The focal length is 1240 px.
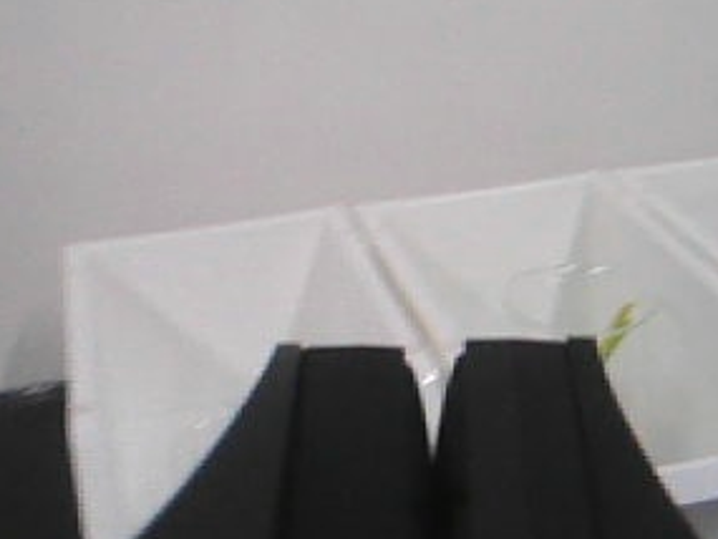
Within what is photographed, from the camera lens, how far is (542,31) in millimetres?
755

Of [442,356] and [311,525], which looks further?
[442,356]

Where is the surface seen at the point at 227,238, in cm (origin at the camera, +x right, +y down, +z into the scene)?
(-7.3, -1.8, 70.3)

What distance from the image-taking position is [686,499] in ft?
1.804

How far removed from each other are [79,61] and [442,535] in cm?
64.5

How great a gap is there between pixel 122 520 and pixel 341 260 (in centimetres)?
20.3

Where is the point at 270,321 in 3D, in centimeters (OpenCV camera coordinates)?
(-5.0, 2.9, 72.5)

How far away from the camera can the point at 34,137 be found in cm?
71.5

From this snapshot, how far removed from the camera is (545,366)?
0.105 meters

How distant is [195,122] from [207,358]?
13.7 centimetres

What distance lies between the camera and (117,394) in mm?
593

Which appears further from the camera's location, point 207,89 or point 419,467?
point 207,89

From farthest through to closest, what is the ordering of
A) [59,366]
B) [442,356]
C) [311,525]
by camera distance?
[59,366]
[442,356]
[311,525]

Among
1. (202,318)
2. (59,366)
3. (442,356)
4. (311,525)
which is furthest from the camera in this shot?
(59,366)

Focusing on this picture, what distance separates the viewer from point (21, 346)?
2.515ft

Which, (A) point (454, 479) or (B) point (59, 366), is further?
(B) point (59, 366)

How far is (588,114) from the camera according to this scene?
785mm

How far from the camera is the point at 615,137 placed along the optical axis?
2.612ft

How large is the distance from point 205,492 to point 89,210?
0.666 meters

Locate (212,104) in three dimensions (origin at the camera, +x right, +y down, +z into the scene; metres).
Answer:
(-0.086, -0.097, 0.729)

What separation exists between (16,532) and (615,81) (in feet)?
1.428

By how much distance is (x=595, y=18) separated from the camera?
760mm

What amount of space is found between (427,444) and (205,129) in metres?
0.646
